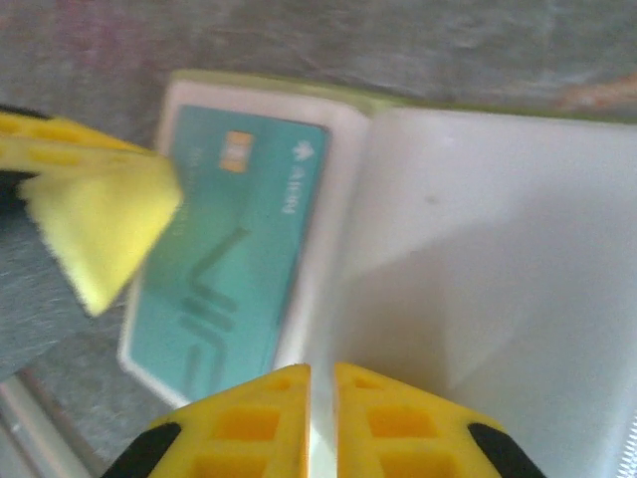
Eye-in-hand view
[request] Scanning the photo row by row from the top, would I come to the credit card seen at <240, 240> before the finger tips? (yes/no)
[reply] Yes.
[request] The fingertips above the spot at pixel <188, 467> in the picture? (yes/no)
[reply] Yes.
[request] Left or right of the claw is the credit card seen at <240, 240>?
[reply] That's left.
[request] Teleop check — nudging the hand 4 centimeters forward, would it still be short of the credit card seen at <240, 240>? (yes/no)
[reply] No
